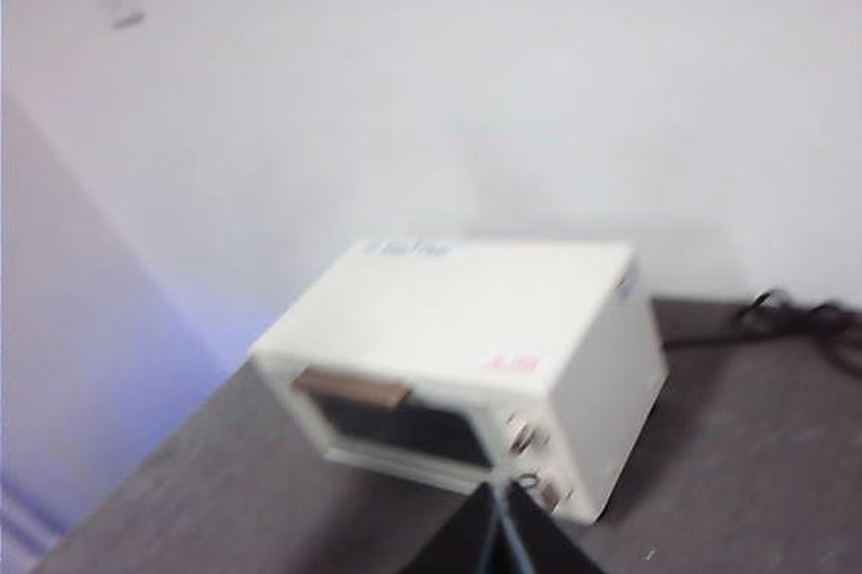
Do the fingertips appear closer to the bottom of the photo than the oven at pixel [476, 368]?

Yes.

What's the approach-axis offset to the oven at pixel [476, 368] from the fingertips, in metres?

Looks like 0.424 m.

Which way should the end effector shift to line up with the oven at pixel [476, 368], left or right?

The oven at pixel [476, 368]? left.

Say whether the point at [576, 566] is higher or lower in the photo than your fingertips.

In the photo, the point at [576, 566] appears lower than the fingertips.

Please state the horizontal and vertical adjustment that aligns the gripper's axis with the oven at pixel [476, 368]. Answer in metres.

The gripper should go 0.020 m to the left and 0.140 m down.

